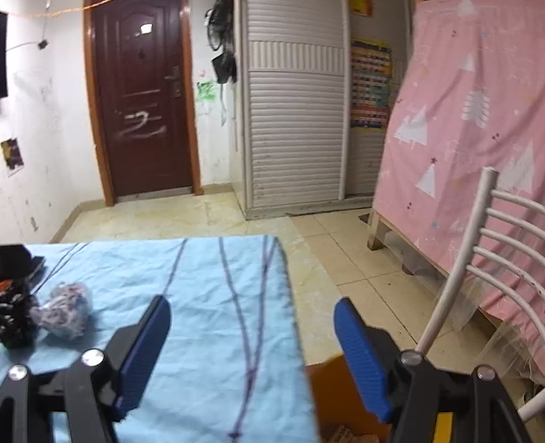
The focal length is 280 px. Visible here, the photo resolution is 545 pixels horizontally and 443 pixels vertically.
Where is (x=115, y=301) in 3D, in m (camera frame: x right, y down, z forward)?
(-0.150, 0.076, 0.233)

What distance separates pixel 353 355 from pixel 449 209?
1242 millimetres

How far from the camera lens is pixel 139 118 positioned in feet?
6.83

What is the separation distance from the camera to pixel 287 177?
1970 millimetres

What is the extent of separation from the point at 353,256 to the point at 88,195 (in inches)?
89.59

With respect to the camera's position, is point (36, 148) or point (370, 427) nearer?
point (370, 427)

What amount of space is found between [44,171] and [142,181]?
0.92m

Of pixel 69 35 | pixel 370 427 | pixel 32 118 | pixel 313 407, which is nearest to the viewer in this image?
pixel 313 407

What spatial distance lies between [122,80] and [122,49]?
0.935ft

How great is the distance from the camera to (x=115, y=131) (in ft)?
6.76

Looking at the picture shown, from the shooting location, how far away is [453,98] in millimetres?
1001

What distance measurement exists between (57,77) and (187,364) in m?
2.60

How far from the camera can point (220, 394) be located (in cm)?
16.0

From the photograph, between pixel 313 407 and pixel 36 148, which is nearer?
pixel 313 407

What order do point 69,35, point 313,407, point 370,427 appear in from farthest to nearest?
point 69,35 > point 370,427 > point 313,407

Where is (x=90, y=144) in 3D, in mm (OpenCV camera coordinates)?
(-1540, -687, 1994)

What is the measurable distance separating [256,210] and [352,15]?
163.7cm

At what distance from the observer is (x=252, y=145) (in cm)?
179.9

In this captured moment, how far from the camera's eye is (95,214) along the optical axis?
6.928 ft

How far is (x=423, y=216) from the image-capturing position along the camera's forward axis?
3.970 ft

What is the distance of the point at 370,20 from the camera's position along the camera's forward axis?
1612mm

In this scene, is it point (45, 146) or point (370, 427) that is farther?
point (45, 146)

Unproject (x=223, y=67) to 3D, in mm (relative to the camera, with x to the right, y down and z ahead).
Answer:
(-285, -950, 1533)
